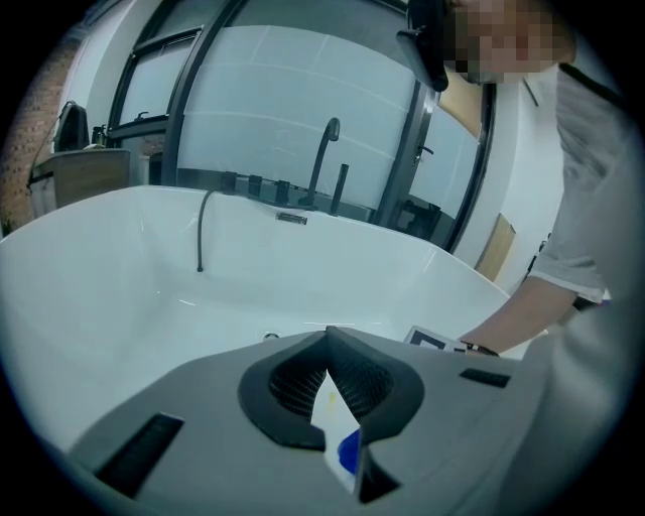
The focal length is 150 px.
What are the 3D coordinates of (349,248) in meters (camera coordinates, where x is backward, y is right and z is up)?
(-0.576, 0.095, 0.040)

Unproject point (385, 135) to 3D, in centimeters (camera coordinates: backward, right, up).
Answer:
(-84.3, 42.4, 85.6)

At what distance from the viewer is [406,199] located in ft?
3.48

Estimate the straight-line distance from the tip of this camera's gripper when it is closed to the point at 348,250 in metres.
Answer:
0.48

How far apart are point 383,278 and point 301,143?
0.91 metres

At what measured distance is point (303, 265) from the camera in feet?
1.84

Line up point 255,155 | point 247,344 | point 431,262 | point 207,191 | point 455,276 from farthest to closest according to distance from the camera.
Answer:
point 255,155, point 431,262, point 455,276, point 247,344, point 207,191

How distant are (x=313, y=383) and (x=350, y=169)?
1100mm

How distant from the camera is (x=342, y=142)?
2.744 feet

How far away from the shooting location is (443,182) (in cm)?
104.6

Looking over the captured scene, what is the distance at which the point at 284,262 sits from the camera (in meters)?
0.54

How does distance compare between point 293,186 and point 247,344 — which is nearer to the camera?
point 247,344

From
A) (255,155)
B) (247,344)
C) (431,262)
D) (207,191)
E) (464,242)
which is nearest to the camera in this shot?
(207,191)

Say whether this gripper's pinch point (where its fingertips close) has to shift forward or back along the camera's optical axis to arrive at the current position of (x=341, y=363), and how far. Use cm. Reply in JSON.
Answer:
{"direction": "back", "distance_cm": 2.3}

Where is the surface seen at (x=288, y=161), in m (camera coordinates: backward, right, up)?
(-0.842, -0.221, 0.605)

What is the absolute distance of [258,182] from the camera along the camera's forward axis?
0.45 meters

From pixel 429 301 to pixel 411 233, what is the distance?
0.83 meters

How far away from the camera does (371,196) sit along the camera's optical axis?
1041mm

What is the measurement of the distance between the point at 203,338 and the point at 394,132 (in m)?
1.55

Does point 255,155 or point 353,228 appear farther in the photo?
point 255,155

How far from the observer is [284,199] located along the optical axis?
0.49 m

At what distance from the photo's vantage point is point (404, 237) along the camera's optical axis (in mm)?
619

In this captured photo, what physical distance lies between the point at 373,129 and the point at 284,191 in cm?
86.2

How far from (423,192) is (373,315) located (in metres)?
1.07

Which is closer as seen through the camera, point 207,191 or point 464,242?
point 207,191

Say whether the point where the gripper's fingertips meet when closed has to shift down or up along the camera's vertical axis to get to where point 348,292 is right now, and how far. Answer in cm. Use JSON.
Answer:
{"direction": "down", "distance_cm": 9.1}

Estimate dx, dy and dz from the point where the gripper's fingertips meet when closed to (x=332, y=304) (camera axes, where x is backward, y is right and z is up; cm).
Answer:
(-52.4, 2.5, -14.4)
